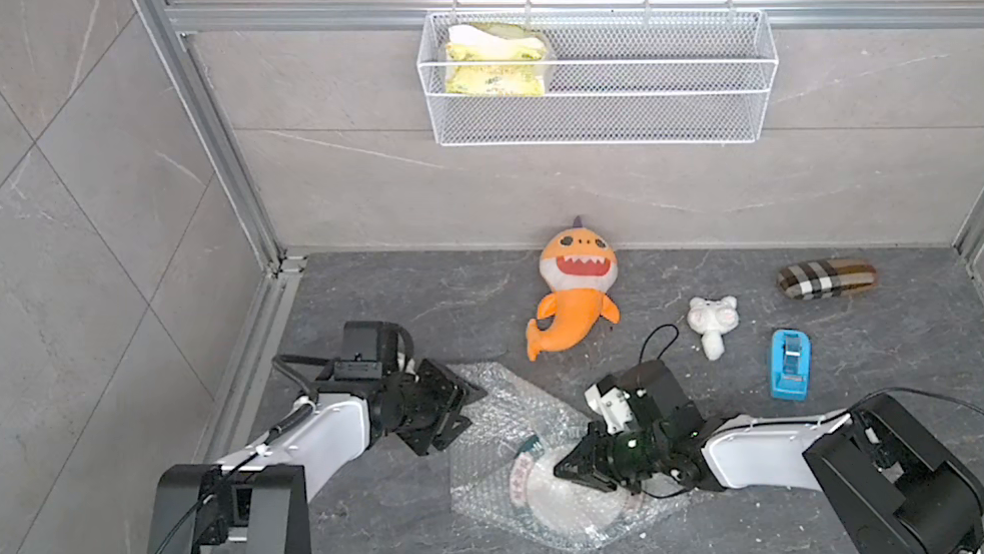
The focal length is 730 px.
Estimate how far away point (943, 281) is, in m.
1.194
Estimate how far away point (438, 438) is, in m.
0.856
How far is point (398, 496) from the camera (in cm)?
95.3
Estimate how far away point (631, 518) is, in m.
0.907
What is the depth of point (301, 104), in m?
1.054
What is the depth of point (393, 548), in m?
0.909
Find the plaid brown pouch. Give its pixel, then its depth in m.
(825, 278), 1.142 m
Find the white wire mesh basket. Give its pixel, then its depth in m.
(488, 79), 0.882 m
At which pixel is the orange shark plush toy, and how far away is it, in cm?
(578, 262), 110.0 cm
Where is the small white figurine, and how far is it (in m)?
(713, 320), 1.093 m
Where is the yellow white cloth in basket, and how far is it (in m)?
(485, 59), 0.888 m
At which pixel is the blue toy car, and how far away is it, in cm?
(793, 360), 104.1 cm
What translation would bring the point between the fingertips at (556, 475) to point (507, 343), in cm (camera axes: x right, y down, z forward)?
-8.0, -16.7, 15.2
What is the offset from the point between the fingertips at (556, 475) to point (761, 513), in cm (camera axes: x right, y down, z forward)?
26.3, 4.4, -2.1
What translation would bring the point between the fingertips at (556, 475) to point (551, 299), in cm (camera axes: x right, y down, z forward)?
-1.3, -23.4, 15.6
